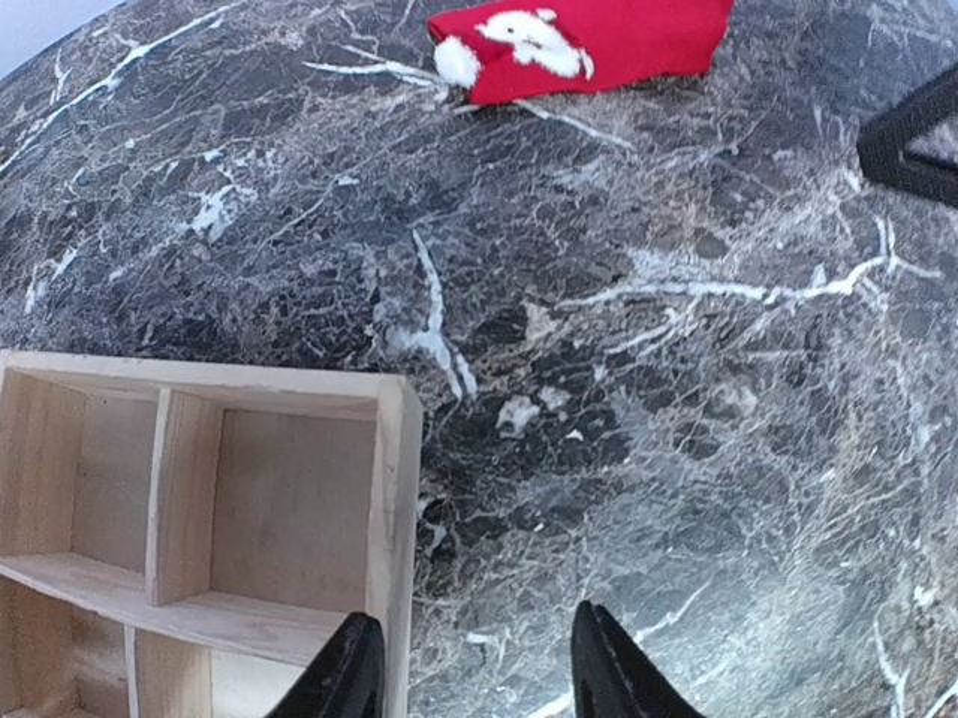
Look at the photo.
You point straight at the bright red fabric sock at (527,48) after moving 26 mm to the right and 133 mm up.
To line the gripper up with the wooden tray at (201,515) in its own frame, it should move 98 mm to the left and 33 mm down.
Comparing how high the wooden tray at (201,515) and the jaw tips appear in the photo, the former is higher.
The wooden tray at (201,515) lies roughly 122 mm from the fingertips.
